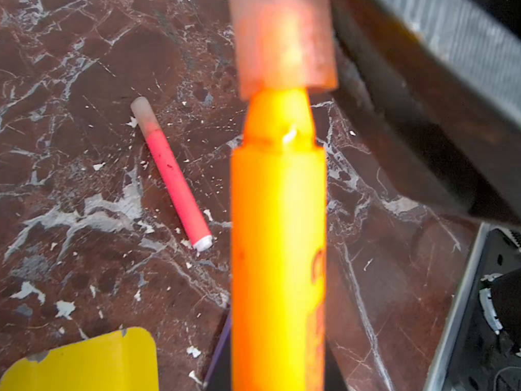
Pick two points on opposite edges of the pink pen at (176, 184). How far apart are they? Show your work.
Real size ≈ 13.5 cm
Endpoints: (138, 97), (205, 249)
Apparent size = √((205 − 138)² + (249 − 97)²) = 166 px
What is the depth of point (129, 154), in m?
0.279
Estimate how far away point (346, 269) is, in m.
0.306
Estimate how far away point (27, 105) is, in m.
0.266
